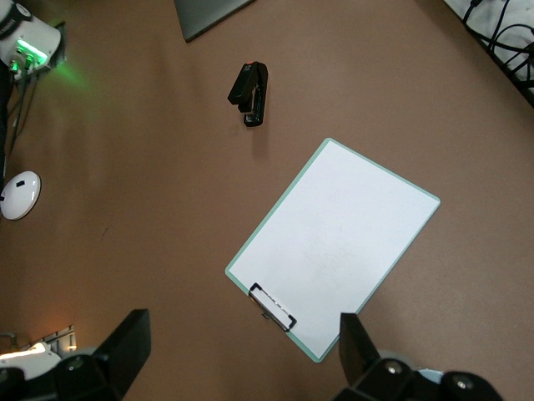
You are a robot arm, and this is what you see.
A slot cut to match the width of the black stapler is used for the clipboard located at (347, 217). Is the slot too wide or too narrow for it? too narrow
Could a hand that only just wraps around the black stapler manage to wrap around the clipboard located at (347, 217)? no
